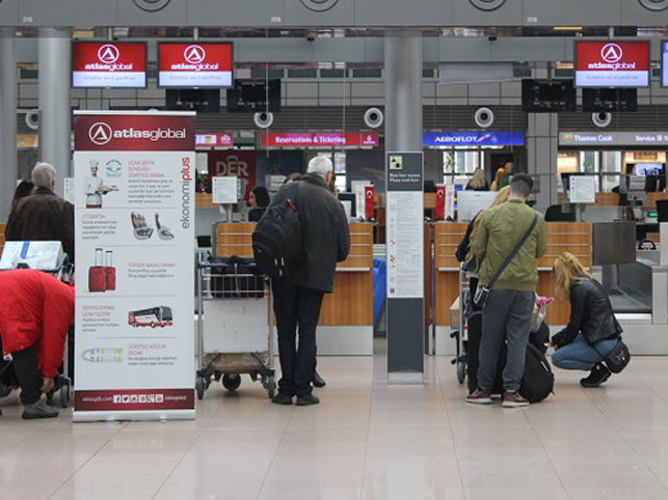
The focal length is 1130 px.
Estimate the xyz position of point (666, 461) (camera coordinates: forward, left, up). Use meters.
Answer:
(5.83, -1.71, -1.09)

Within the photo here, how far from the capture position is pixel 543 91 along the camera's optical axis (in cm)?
1885

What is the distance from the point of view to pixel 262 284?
25.9ft

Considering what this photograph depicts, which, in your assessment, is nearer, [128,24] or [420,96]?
[128,24]

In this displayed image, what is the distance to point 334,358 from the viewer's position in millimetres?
10188

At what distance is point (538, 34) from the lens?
1006cm

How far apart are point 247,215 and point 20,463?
8.73m

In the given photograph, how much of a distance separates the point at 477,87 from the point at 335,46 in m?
8.23

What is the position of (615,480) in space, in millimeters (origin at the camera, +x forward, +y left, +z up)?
(5358, -1333, -1095)

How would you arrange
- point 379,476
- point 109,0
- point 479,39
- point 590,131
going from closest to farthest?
1. point 379,476
2. point 109,0
3. point 479,39
4. point 590,131

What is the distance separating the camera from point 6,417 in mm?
7231

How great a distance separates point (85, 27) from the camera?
9801mm

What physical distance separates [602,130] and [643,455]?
20946mm

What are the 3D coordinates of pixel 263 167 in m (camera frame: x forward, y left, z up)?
(29.23, 1.83, 2.14)

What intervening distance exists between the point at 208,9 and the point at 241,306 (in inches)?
124

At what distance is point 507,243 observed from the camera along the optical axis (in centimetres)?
750

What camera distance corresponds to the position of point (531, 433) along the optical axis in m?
6.62

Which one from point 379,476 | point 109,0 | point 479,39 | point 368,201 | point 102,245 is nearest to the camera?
point 379,476

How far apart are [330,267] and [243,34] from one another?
10.8 ft

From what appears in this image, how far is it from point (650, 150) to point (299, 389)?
22233 millimetres

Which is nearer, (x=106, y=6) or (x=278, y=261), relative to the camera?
(x=278, y=261)

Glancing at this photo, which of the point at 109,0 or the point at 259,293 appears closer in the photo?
the point at 259,293

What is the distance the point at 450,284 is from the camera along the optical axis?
1038 centimetres
